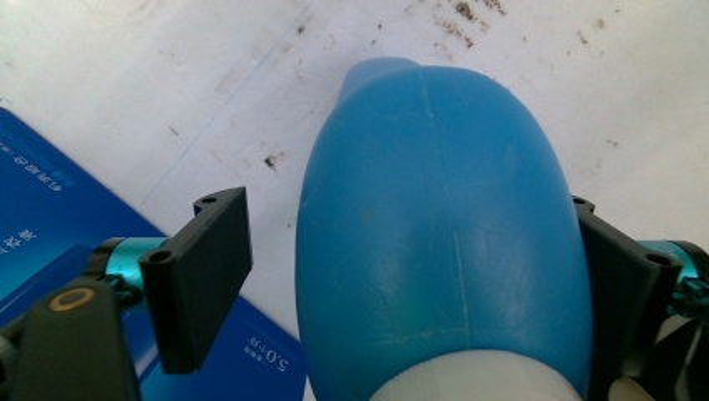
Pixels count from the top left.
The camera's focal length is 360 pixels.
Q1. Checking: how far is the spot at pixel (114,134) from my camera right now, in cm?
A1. 21.2 centimeters, roughly.

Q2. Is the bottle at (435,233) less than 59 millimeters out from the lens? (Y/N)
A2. Y

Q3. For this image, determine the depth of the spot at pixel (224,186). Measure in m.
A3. Estimated at 0.224 meters.

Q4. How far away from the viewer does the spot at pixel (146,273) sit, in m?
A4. Looks like 0.069 meters.

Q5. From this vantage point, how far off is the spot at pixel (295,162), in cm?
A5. 21.9 centimeters.

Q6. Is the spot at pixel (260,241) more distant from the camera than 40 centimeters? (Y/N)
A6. N

